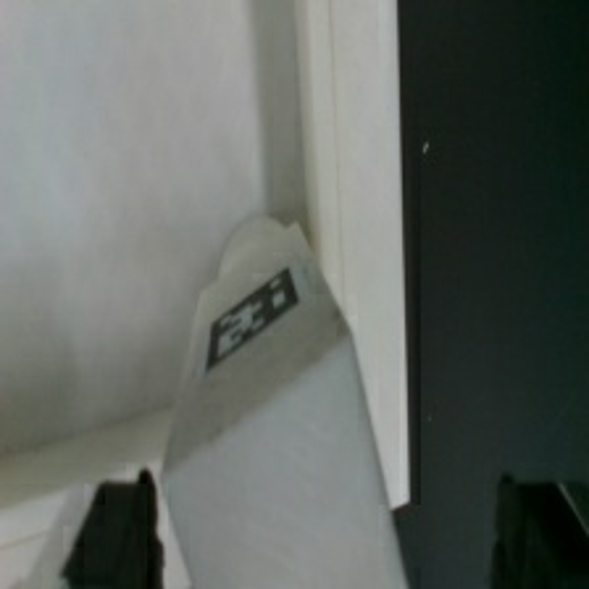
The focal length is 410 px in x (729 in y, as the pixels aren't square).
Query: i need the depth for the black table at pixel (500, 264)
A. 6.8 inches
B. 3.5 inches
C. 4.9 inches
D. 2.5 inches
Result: A
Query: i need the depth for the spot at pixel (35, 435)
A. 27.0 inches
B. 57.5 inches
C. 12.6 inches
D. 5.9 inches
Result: D
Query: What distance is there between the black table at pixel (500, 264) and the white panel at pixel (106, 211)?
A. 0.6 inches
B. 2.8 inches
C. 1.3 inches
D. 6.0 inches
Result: D
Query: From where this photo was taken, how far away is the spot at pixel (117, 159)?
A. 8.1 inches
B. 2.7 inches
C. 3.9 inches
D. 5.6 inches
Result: D
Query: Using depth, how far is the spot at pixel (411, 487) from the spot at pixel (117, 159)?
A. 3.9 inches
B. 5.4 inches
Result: B
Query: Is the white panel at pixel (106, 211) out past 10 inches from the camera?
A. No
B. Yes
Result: A
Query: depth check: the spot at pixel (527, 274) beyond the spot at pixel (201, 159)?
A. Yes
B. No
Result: A
